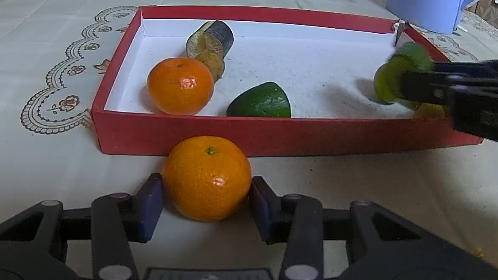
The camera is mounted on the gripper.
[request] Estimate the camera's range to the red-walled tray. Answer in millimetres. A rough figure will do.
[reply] 173
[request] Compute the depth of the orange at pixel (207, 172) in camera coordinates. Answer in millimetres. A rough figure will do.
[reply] 136
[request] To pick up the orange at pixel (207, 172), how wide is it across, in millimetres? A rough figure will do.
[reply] 39
